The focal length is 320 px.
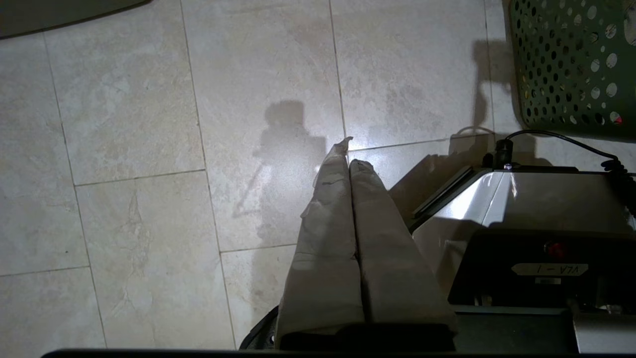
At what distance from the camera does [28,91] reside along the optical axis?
84.0 cm

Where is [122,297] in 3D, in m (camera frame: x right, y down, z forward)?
(-0.551, 0.319, 0.899)

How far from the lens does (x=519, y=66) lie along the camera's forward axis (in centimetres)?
72.1

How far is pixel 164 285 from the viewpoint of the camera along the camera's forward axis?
88.6 cm

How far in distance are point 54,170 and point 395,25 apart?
0.969 meters

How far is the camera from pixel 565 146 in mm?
759

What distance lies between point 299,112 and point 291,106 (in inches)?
1.01

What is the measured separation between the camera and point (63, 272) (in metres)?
0.905

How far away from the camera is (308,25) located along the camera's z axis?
771 millimetres

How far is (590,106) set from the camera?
1.740 feet

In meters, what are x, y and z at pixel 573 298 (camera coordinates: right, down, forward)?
(0.428, 0.192, 0.536)

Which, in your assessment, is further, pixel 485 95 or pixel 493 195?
pixel 485 95

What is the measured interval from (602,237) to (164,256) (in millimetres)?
957

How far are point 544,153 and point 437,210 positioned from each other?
0.420 meters

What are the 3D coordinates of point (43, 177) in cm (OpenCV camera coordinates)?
(-75.6, -1.8, 87.8)

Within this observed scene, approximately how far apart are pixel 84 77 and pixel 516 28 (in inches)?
41.49

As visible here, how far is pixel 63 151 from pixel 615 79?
1.194 m

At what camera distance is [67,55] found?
81.5 centimetres

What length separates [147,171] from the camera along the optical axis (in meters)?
0.854

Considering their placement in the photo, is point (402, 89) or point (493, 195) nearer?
point (493, 195)

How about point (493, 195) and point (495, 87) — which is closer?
point (493, 195)
